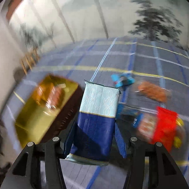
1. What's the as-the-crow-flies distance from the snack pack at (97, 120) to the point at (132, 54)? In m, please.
Roughly 0.299 m.
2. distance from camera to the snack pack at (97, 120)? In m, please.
Roughly 0.105 m.
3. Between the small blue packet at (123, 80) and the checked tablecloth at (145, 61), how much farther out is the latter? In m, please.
Roughly 0.051 m.
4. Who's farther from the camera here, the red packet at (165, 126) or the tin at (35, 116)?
The tin.
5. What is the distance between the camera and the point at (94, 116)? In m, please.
Roughly 0.107 m.
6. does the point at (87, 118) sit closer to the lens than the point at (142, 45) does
Yes.
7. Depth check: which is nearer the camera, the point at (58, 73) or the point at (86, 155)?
The point at (86, 155).
